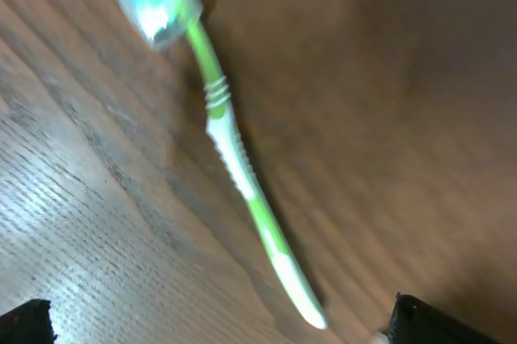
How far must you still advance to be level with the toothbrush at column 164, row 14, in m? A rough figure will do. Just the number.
0.08
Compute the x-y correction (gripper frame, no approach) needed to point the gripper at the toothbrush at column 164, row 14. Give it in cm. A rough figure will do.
left 2; up 7
